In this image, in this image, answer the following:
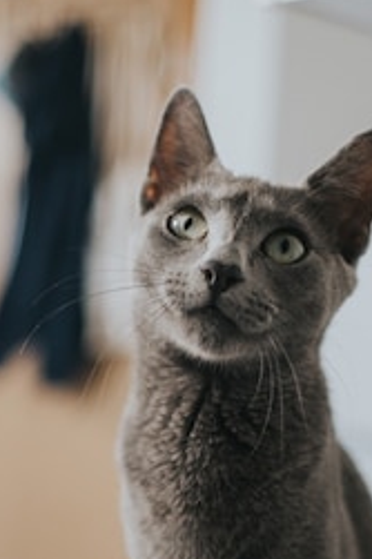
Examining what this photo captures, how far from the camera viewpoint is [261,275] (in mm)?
516

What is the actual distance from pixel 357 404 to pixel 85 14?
963 millimetres

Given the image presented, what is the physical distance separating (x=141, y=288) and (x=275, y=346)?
97mm

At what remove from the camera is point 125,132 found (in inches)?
41.8

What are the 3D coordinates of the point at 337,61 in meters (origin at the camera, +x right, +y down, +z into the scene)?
(0.23, -0.32, 1.44)

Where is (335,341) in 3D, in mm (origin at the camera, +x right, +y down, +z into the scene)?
(98, 42, 616)

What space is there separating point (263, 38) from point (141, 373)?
5.13 feet

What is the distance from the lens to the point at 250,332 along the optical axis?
51cm

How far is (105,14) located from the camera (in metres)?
1.63

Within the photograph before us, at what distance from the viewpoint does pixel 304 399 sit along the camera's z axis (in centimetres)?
55

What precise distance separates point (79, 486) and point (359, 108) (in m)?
1.09

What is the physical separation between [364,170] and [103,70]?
80 cm

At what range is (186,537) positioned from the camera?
54 centimetres

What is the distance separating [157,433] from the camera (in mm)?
564

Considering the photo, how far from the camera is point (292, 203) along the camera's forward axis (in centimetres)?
53

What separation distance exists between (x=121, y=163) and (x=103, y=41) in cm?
32

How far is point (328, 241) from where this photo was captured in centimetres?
54

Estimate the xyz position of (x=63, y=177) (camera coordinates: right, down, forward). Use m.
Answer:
(-0.19, -0.15, 1.44)
